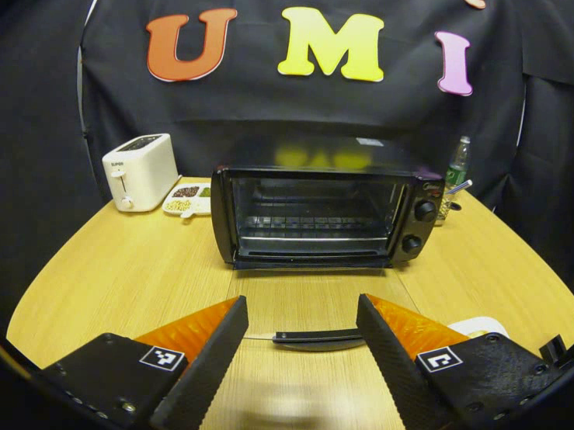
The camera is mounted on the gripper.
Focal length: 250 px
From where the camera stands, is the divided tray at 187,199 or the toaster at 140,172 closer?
toaster
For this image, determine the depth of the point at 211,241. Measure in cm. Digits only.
44.7
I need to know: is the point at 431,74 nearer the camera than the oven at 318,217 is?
no
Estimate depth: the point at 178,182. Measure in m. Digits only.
0.667
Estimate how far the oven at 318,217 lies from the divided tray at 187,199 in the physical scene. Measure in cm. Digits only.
31.4
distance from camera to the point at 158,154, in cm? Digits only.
52.7
